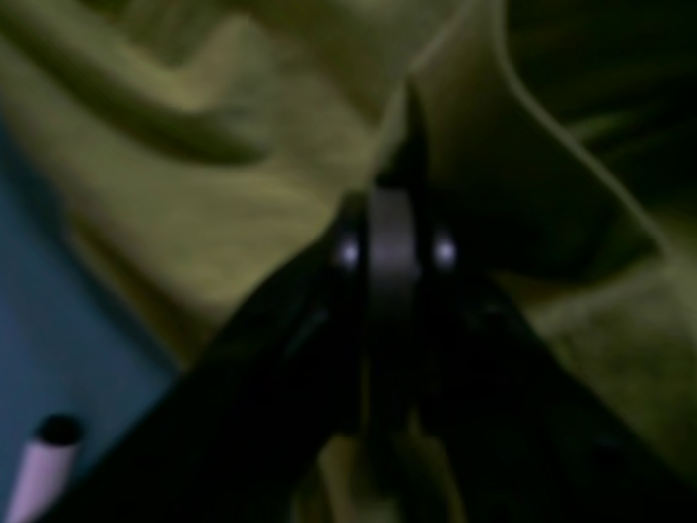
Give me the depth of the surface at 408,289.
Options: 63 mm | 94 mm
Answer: 94 mm
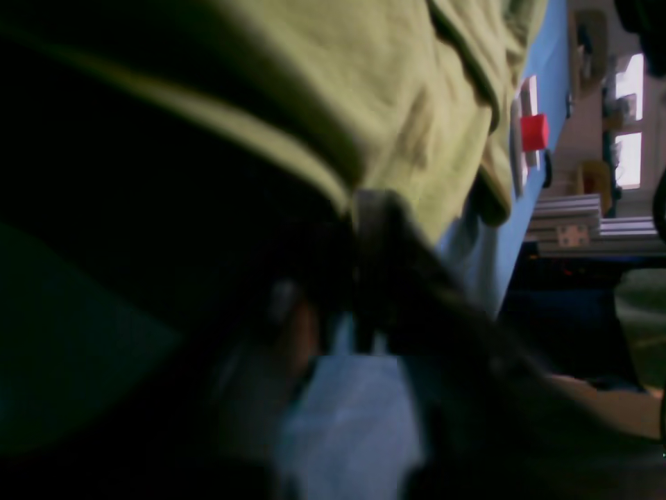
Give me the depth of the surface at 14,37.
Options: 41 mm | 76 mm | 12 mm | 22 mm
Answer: 76 mm
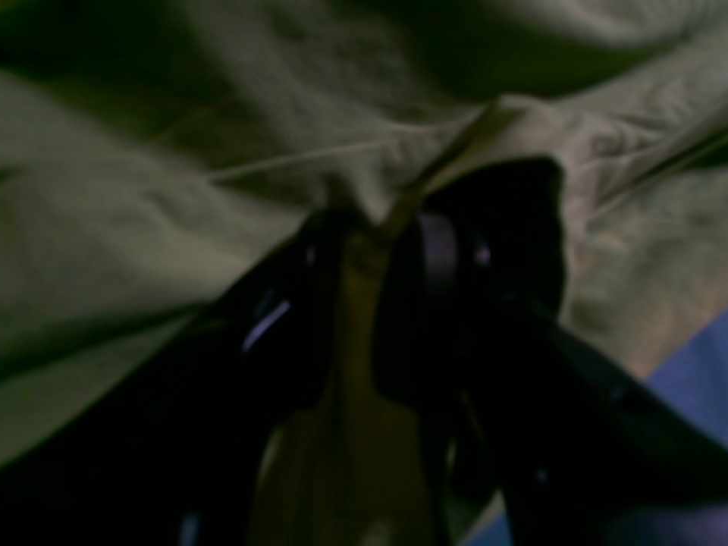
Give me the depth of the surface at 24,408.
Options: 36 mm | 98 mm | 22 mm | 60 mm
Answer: 98 mm
